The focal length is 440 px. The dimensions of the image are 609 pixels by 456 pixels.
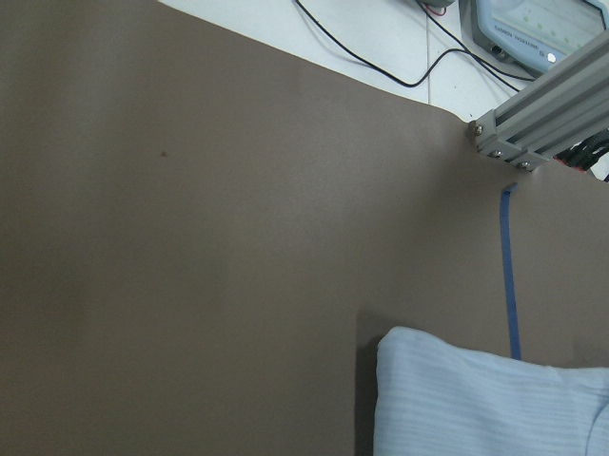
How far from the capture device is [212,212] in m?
0.272

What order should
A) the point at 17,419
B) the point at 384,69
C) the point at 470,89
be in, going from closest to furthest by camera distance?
the point at 17,419
the point at 384,69
the point at 470,89

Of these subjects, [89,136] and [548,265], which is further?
[548,265]

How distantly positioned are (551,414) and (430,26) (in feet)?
1.651

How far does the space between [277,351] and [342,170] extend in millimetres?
139

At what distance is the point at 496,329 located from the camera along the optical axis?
1.097ft

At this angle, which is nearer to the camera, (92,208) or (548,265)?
(92,208)

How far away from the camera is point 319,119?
331 mm

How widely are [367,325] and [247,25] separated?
352mm

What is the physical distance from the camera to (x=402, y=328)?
283 mm

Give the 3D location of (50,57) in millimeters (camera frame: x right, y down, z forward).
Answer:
(-151, -103, 262)

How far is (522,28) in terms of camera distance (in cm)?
64.5

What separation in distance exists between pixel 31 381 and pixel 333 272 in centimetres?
17.6

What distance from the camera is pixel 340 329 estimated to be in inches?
11.09

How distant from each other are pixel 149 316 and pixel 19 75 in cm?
15.8

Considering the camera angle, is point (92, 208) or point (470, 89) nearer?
point (92, 208)

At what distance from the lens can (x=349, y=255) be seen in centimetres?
30.2

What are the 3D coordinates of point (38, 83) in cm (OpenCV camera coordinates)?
(-15.4, -8.5, 25.4)

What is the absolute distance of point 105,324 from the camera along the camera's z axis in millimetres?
228

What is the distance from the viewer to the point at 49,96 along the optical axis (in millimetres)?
254

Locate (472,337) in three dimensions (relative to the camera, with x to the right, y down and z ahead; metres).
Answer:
(0.122, 0.078, 0.323)

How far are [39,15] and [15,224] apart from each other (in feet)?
0.445

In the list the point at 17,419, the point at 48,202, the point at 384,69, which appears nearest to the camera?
the point at 17,419
